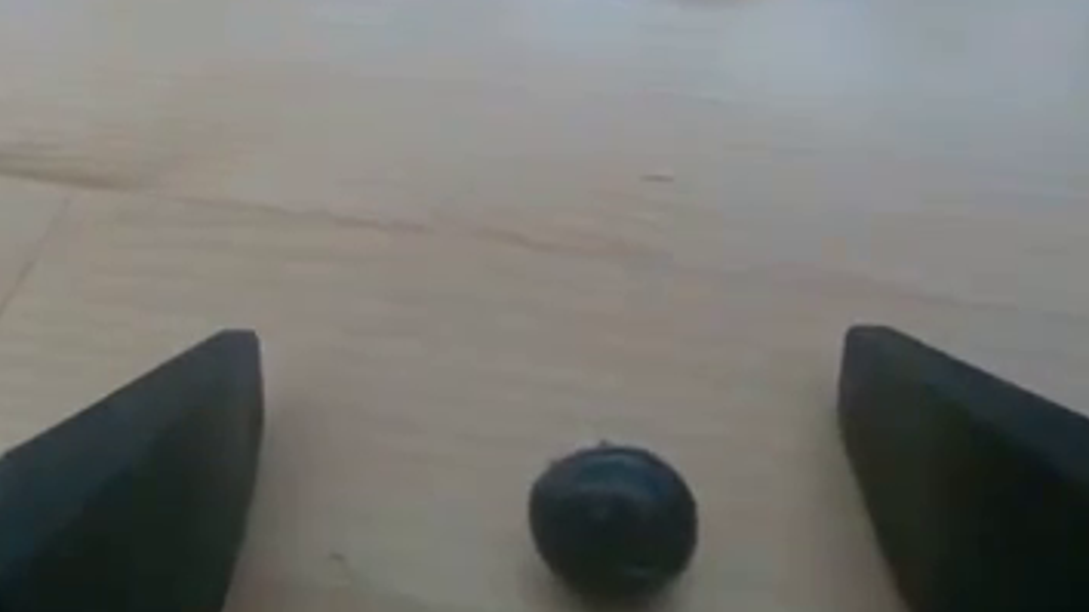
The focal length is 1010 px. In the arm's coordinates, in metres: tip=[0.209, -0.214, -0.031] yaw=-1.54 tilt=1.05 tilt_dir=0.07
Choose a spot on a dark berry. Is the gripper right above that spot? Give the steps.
Dark berry: pixel (613, 518)
Spot straight below the gripper: (571, 405)
Offset right in the picture ≈ 0.003 m
Offset up in the picture ≈ -0.018 m
Picture right, in the arm's axes = (cos(yaw), sin(yaw)) = (cos(-1.54), sin(-1.54)) = (0.031, -1.000)
Picture up, in the arm's axes = (-sin(yaw), cos(yaw)) = (1.000, 0.031)
Move = offset right × picture right + offset up × picture up = 0.003 × (0.031, -1.000) + (-0.018) × (1.000, 0.031) = (-0.018, -0.004) m
Target = tip + move = (0.209, -0.214) + (-0.018, -0.004) = (0.191, -0.218) m
Length of the move = √((-0.018)² + (-0.004)²) = 0.018 m
Lined up (within 0.02 m)? 0.018 < 0.02, so yes
